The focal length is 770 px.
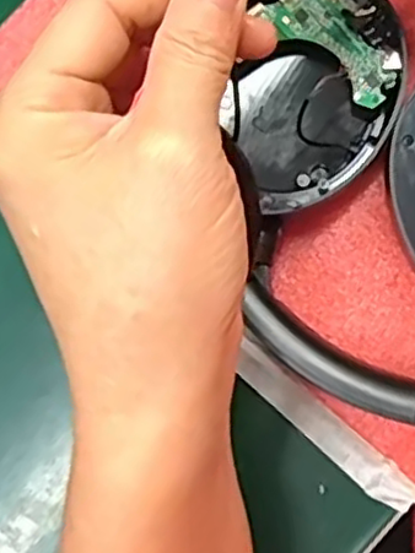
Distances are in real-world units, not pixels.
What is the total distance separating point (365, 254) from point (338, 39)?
78mm

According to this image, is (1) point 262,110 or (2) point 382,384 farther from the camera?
(1) point 262,110

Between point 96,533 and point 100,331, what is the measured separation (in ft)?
0.167

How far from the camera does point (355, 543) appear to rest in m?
0.272

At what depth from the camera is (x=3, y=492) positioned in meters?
0.294

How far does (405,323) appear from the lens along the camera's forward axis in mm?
269

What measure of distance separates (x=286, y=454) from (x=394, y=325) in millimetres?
59

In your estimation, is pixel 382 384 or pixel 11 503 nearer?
pixel 382 384

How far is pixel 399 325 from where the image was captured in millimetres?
269

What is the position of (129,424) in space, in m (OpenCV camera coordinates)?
(-0.018, 0.034, 0.192)

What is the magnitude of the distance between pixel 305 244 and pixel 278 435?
0.221 feet

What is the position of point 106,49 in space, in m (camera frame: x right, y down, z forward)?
(-0.026, -0.057, 0.193)

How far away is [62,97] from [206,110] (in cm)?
3.5

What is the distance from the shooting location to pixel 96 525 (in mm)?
200

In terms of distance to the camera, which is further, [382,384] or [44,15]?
[44,15]

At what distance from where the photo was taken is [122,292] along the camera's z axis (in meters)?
0.180

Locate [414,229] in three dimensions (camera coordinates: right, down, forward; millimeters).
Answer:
(66, -15, 242)

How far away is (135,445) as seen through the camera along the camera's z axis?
19.3 centimetres

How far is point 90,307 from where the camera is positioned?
18.4 cm

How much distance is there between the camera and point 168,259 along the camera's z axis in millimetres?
177
